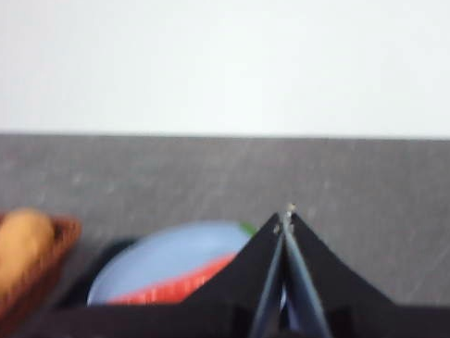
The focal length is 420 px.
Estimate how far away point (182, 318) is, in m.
0.056
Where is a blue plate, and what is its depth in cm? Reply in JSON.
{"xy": [172, 251], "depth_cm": 48.3}
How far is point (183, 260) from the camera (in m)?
0.477
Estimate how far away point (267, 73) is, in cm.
78.4
